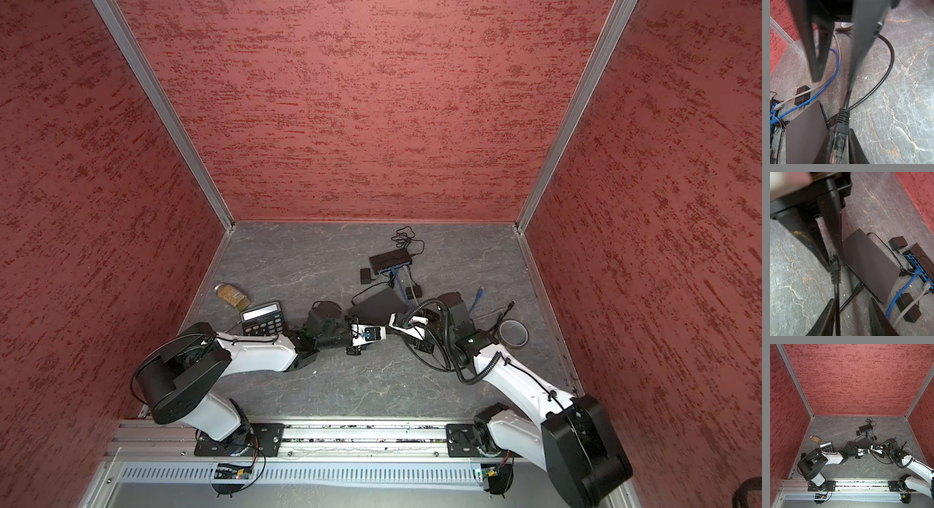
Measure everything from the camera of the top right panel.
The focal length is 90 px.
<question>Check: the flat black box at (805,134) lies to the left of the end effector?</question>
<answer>Yes</answer>
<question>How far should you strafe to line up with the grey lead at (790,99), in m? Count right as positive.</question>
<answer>-0.158</answer>
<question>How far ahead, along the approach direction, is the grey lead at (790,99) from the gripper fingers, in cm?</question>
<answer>18.0</answer>
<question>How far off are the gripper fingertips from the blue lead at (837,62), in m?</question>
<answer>0.230</answer>
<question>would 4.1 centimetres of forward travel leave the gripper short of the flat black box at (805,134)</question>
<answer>Yes</answer>
